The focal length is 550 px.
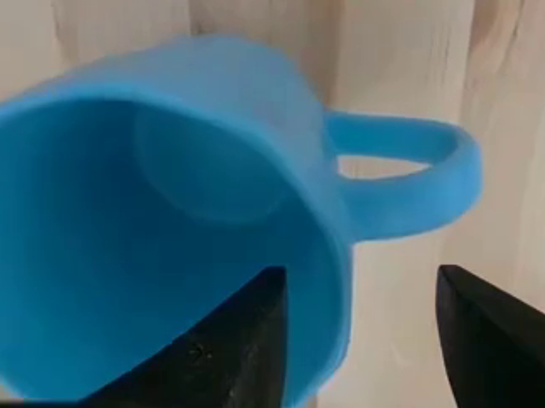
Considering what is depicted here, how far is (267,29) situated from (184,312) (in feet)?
0.310

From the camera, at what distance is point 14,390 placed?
12.6 cm

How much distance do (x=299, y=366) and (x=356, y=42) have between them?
10.8cm

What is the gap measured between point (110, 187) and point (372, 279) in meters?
0.108

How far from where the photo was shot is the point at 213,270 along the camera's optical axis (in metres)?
0.185

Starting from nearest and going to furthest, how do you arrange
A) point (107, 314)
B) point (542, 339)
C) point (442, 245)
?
point (542, 339) < point (107, 314) < point (442, 245)

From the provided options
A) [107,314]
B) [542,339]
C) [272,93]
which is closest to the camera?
[542,339]

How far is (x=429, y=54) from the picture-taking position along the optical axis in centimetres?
17.8

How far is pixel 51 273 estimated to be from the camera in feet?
0.470

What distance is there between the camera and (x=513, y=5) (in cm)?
16.8

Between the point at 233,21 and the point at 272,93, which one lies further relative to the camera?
the point at 233,21

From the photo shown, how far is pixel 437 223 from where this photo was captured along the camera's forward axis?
111 millimetres

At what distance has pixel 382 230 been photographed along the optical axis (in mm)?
111

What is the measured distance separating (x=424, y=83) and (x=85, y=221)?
11.7cm

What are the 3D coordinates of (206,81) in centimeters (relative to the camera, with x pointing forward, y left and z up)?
(10.7, 1.2, 2.4)

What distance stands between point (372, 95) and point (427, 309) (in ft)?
0.314

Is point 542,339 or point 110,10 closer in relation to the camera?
point 542,339

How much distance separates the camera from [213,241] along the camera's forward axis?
0.653 ft

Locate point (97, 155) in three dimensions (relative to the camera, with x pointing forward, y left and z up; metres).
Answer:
(0.171, 0.053, 0.015)

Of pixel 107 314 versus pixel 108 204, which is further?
pixel 108 204

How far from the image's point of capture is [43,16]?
0.188 m

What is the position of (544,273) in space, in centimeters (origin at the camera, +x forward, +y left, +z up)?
(21.2, -10.9, -2.8)

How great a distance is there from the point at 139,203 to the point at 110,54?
52 millimetres
